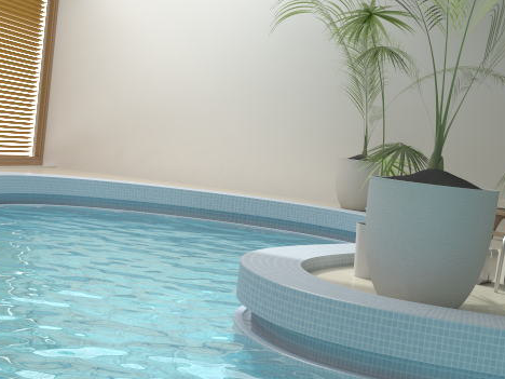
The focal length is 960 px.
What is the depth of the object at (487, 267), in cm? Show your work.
Edge pixels: (494, 248), (485, 283)
Real size ≈ 23.7 cm
Size in the image = sqrt((494 - 485)^2 + (283 - 248)^2) = 36 px
Distance from the camera = focal length * real size / size in the image = 960 * 23.7 / 36 = 632.0 cm
